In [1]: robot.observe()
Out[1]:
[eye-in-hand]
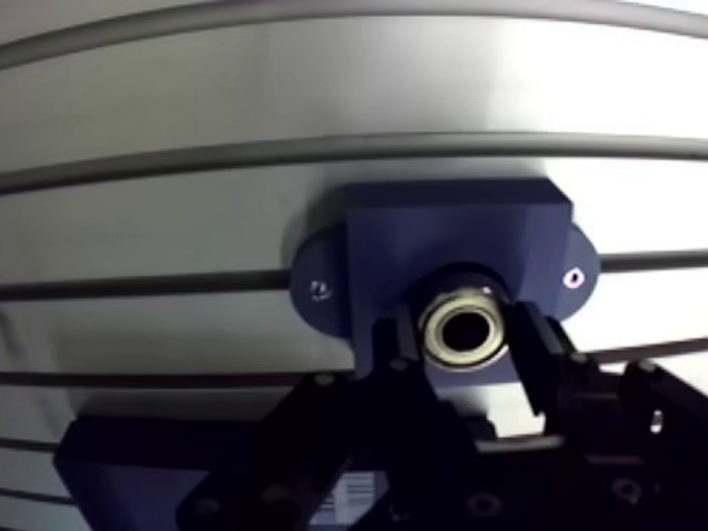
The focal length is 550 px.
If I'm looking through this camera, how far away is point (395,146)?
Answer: about 186 mm
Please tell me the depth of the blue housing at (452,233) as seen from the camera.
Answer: about 173 mm
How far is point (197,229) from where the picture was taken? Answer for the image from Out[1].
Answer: about 195 mm
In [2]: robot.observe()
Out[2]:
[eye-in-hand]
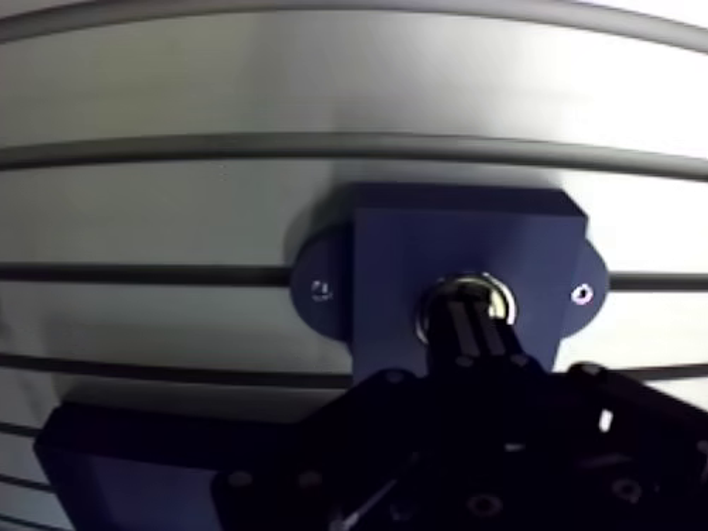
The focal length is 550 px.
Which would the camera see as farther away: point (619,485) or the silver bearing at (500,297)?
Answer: the silver bearing at (500,297)
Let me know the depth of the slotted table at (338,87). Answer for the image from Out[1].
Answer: about 172 mm
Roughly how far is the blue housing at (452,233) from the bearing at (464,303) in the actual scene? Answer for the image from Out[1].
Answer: about 23 mm
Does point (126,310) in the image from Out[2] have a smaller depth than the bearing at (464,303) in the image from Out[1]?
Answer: no
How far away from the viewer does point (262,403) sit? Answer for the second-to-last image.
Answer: about 238 mm
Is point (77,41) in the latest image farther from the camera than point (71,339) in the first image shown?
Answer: no
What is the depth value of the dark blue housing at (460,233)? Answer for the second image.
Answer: about 166 mm
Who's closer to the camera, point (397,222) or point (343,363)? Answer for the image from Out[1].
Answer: point (397,222)
